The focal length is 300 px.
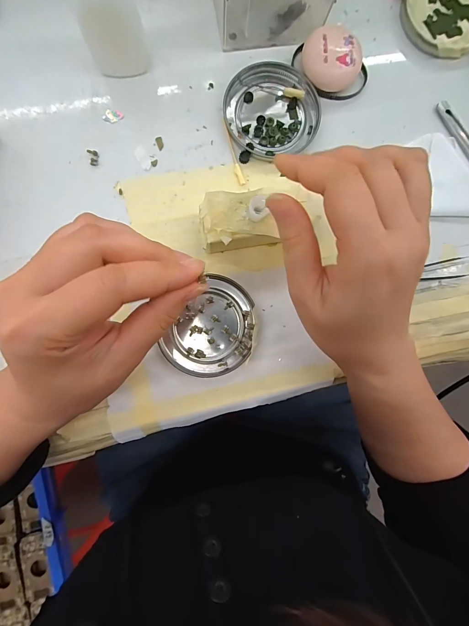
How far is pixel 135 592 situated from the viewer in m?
0.17

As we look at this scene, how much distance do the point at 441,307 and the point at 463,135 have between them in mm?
152

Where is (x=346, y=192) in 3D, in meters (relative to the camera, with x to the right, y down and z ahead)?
(0.051, -0.054, 0.137)

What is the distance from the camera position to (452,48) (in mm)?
261

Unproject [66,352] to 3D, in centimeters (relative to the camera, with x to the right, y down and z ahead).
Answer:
(-7.4, 1.7, 13.3)

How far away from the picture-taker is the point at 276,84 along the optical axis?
10.16 inches

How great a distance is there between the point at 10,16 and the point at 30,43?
0.02 meters

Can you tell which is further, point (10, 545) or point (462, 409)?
point (462, 409)

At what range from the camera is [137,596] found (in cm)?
16.8

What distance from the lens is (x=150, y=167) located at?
249 millimetres

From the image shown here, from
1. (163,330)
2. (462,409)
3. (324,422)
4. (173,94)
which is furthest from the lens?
(462,409)

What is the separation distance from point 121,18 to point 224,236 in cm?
16.7

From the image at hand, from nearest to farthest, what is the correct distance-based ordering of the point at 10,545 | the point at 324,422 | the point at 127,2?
the point at 127,2 → the point at 324,422 → the point at 10,545

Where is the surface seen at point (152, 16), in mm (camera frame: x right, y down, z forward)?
(-69, -250, 255)

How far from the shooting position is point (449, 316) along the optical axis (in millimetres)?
257

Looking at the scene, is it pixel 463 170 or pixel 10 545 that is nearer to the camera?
pixel 463 170

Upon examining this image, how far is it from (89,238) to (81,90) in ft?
0.67

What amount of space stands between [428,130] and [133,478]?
0.51 meters

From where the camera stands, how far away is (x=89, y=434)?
0.23 metres

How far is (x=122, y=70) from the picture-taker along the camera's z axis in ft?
0.78

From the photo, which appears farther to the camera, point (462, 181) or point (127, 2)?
point (462, 181)

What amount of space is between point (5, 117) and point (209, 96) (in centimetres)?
16.3

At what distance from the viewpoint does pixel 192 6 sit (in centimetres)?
25.8
